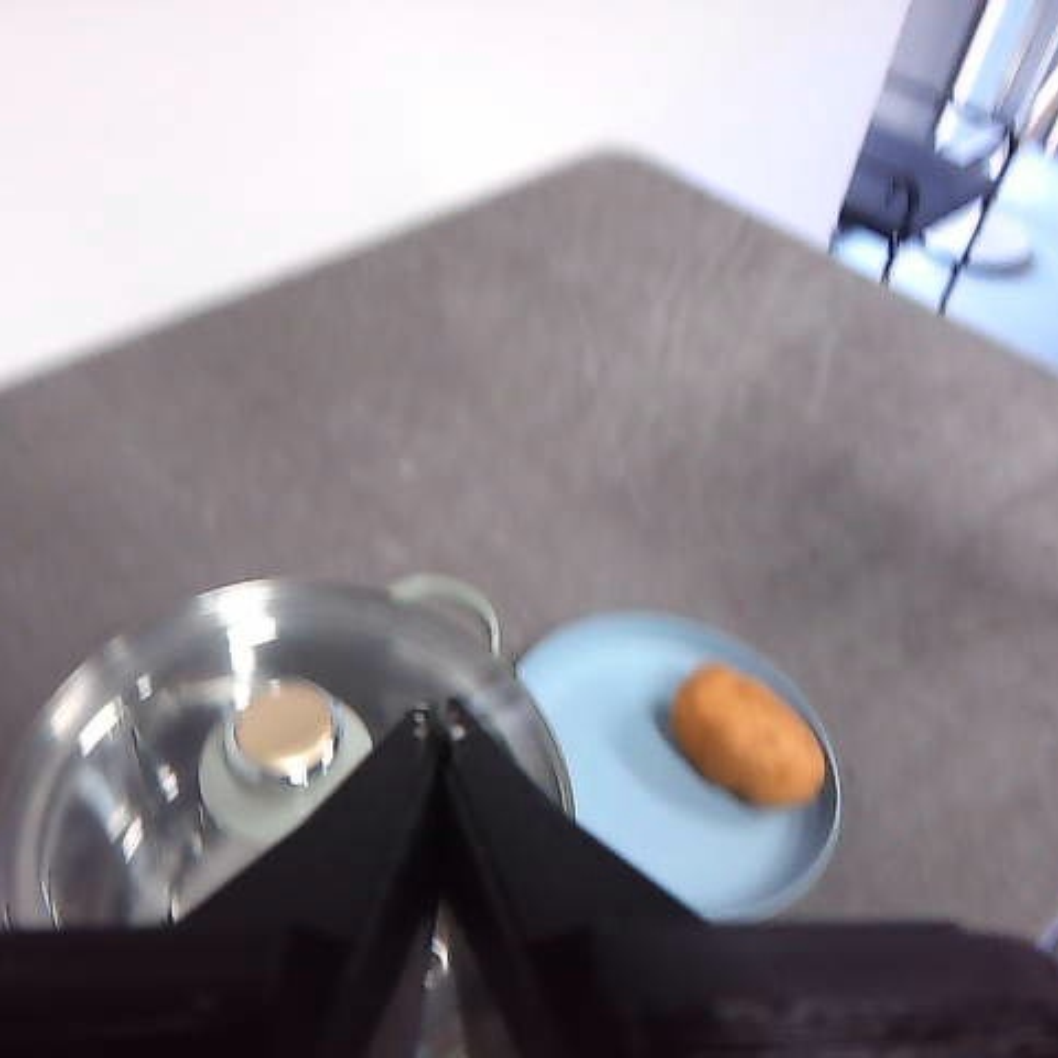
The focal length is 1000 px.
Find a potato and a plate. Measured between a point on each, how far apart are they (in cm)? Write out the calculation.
Potato: pixel (748, 735), depth ≈ 57.0 cm
Plate: pixel (618, 708), depth ≈ 63.5 cm
Gap across the image ≈ 6.2 cm
Depth gap = 63.5 − 57.0 = 6.5 cm
Distance = √(gap across the image² + depth gap²) = √(6.2² + 6.5²) = 9.0 cm
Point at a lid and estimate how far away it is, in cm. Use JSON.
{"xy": [159, 730], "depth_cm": 47.5}
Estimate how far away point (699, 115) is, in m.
1.284
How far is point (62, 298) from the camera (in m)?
0.825
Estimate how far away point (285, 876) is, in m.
0.086
